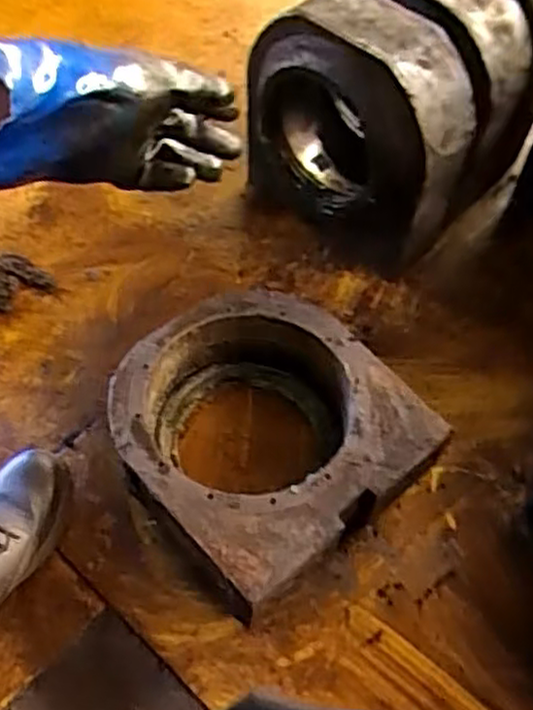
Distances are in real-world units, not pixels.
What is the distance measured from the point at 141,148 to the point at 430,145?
0.442m

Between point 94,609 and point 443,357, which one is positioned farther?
point 443,357

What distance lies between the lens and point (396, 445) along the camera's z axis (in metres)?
0.769

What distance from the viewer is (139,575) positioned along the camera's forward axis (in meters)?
0.788

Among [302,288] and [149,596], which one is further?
[302,288]

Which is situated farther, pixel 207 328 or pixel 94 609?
pixel 207 328

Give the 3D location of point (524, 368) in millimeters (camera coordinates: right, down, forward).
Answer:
(348, 19, 1008)

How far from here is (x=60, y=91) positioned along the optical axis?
0.441 meters

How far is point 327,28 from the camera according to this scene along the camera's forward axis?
86.2 centimetres

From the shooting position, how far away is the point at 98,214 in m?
1.065

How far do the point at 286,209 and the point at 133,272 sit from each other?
9.53 inches

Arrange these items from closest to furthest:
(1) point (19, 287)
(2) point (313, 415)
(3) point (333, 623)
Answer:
(3) point (333, 623) → (2) point (313, 415) → (1) point (19, 287)

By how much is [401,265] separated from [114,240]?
1.338 feet

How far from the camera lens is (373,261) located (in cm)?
103.0

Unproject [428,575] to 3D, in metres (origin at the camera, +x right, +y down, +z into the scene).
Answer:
(0.179, 0.245, 0.809)

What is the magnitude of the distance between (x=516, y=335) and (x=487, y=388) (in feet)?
0.463

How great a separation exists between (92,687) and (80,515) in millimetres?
193

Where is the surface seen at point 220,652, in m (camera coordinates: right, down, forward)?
(-0.047, 0.310, 0.745)

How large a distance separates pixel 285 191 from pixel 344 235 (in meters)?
0.105

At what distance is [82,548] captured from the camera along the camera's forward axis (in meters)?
0.816

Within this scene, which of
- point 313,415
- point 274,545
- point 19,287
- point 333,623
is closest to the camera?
point 274,545

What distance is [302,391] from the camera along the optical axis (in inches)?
34.93

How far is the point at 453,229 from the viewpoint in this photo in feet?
3.688
